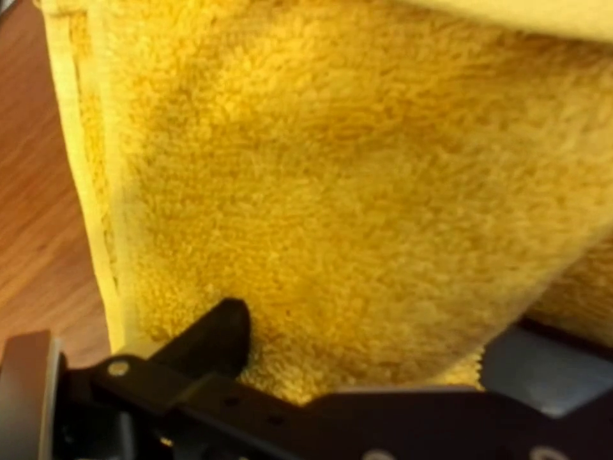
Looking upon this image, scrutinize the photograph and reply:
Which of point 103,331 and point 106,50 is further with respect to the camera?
point 103,331

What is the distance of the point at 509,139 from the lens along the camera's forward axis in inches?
4.35

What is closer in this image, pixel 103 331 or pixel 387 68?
pixel 387 68

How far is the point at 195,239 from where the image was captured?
0.452ft

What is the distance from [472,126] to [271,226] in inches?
2.23

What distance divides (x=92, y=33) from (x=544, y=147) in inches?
4.70

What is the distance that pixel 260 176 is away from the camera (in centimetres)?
12.8

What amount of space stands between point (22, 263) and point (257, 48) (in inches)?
4.35

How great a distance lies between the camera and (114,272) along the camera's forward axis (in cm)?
14.6

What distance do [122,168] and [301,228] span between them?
0.057m

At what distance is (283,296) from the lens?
0.135m

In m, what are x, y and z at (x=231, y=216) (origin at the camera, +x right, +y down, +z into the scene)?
(-0.022, -0.004, 0.133)

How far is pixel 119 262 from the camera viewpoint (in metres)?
0.146

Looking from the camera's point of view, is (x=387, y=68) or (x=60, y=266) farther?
(x=60, y=266)

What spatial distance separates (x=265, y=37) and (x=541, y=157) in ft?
0.234

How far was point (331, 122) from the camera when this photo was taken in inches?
4.76

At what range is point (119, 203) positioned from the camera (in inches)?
5.52

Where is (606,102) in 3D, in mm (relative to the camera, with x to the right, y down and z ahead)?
(63, -27, 104)

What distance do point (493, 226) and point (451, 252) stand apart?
1.1cm

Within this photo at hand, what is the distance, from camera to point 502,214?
0.113 meters

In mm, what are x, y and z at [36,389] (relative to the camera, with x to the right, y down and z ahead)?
(-52, 31, 86)
